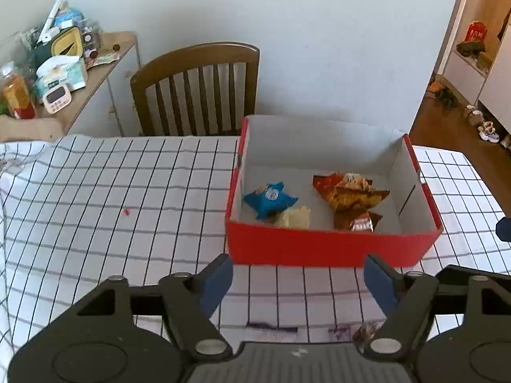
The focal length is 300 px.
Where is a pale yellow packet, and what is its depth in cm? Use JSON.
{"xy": [294, 218], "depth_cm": 42.6}
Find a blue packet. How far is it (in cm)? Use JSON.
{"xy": [269, 200], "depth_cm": 43.8}
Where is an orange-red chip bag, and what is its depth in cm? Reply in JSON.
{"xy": [348, 192], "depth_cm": 44.0}
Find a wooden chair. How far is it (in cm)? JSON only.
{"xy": [199, 88], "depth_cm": 97.5}
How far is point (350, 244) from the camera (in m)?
0.361
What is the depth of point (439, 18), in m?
1.018
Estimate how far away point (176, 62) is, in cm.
83.1
